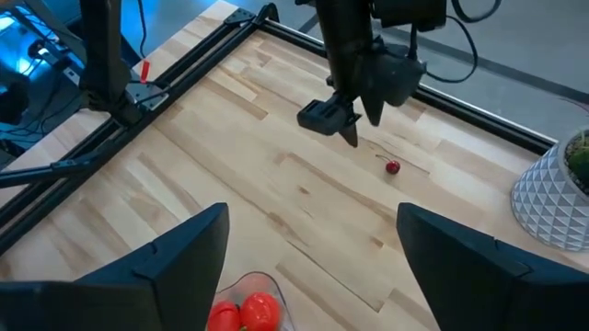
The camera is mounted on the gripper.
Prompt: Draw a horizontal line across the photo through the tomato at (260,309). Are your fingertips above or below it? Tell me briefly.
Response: The fingertips appear above the tomato at (260,309) in the photo.

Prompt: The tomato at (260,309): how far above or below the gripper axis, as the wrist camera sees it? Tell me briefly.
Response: A correction of 10.3 inches down.

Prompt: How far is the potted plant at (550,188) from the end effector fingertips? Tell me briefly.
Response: 15.6 inches, roughly.

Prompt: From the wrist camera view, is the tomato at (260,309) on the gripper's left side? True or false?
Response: true

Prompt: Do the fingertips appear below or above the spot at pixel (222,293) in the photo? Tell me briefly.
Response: The fingertips appear above the spot at pixel (222,293) in the photo.

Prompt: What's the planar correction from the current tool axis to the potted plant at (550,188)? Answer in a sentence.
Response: Move the gripper 12.0 inches right and 3.9 inches down.

